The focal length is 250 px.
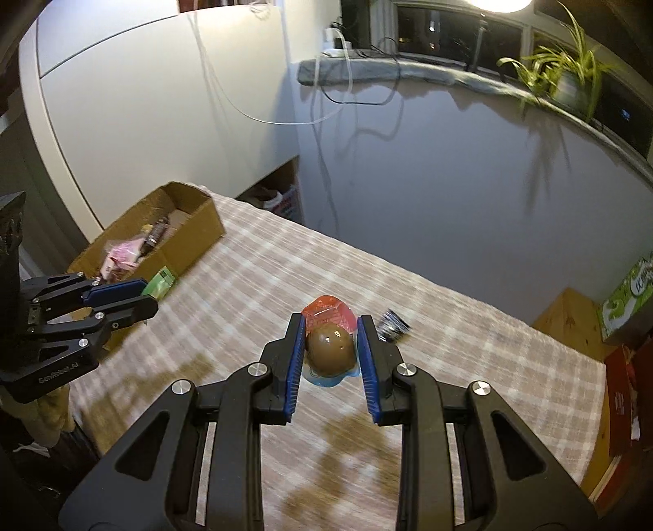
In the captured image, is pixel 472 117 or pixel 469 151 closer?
pixel 472 117

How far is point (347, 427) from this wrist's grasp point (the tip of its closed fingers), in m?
0.12

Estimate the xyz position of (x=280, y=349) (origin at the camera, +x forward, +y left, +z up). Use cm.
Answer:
(9.0, 1.8, -3.5)

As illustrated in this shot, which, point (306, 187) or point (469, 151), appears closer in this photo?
point (469, 151)

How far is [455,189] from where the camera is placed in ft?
1.88

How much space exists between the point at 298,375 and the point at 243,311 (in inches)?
7.68

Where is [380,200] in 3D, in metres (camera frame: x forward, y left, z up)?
(0.749, -0.160, 0.177)

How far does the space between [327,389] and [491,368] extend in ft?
0.54

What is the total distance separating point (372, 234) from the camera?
33.97 inches

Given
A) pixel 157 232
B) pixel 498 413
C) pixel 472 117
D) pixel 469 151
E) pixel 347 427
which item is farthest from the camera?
pixel 469 151

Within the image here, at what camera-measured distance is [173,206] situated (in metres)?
0.40

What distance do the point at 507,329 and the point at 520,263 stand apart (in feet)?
1.66

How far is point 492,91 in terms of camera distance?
0.35 m

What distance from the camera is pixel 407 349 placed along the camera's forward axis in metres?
0.22

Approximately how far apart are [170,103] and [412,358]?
0.60 metres

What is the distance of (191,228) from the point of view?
0.943ft

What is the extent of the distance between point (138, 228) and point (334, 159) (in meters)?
0.59

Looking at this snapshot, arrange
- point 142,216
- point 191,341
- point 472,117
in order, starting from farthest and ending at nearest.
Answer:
point 472,117
point 142,216
point 191,341

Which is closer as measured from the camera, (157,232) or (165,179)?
(157,232)

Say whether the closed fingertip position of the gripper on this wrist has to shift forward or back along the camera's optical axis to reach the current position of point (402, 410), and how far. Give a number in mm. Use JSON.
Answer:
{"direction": "back", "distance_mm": 65}

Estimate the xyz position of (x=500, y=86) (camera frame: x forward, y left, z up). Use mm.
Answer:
(336, -358, 357)

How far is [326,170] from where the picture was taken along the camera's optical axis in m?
0.80

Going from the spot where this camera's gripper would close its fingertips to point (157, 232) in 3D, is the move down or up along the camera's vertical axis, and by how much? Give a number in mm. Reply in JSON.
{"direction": "up", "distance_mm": 70}

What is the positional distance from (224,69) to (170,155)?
0.24 metres

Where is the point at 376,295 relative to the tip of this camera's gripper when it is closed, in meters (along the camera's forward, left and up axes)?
(0.136, -0.051, -0.004)

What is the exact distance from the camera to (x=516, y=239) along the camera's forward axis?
0.54 metres

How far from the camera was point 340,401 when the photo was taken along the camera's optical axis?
0.635 feet
